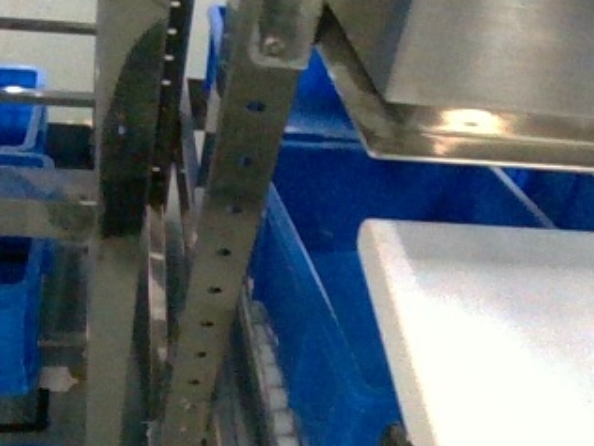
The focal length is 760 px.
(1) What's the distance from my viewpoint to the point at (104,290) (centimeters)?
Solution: 61.4 centimeters
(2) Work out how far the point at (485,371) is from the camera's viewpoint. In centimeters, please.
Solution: 43.4 centimeters
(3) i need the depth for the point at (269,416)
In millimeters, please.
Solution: 857 millimeters
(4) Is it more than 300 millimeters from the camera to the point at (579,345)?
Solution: Yes
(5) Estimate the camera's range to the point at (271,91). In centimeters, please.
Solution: 54.9 centimeters
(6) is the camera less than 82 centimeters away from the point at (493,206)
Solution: No
